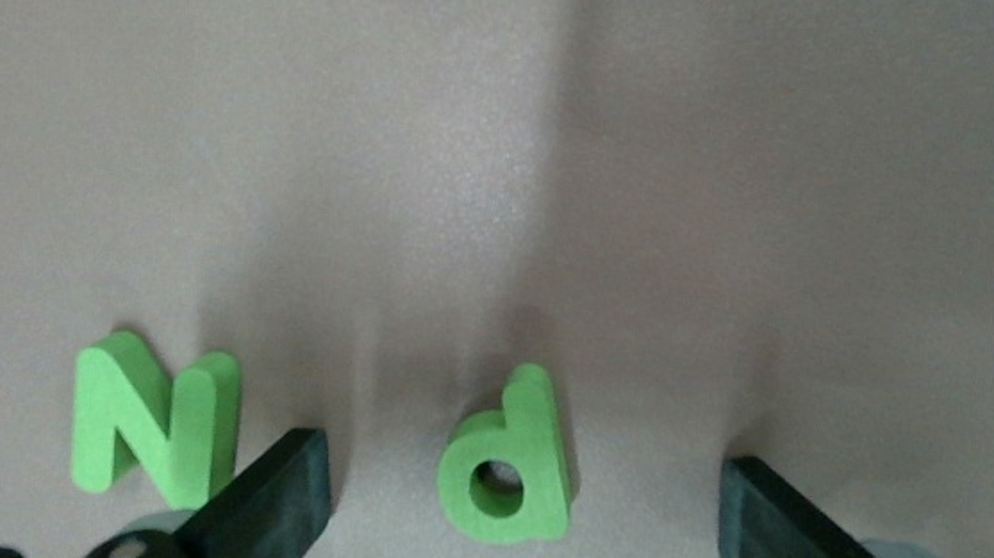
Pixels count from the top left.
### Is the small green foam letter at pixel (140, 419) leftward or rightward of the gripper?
Left.

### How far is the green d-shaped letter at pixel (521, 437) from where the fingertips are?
Approximately 42 mm.

